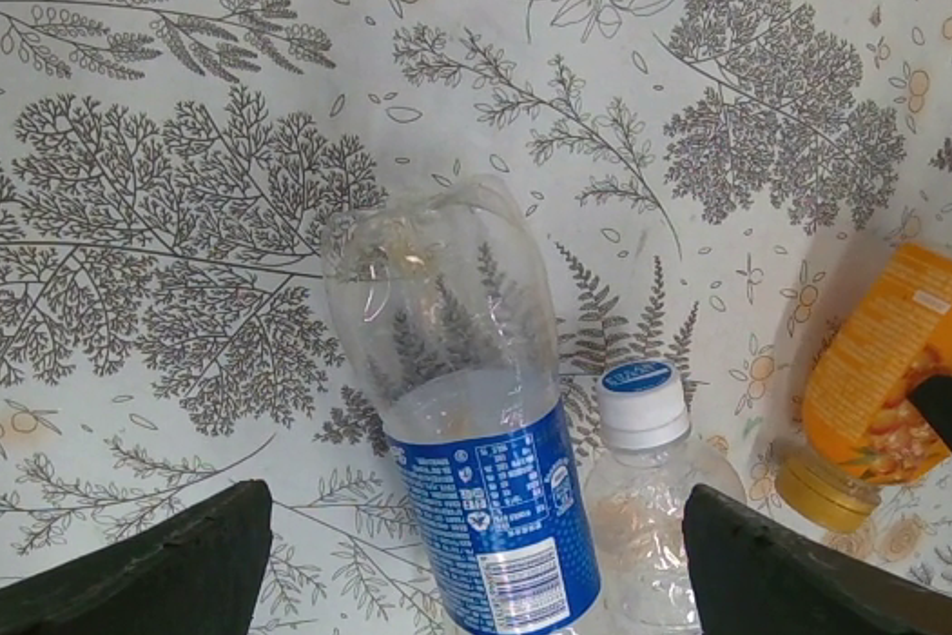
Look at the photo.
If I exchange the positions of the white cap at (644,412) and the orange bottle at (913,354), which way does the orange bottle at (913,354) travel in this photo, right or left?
Left.
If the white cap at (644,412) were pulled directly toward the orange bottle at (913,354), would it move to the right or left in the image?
Right.
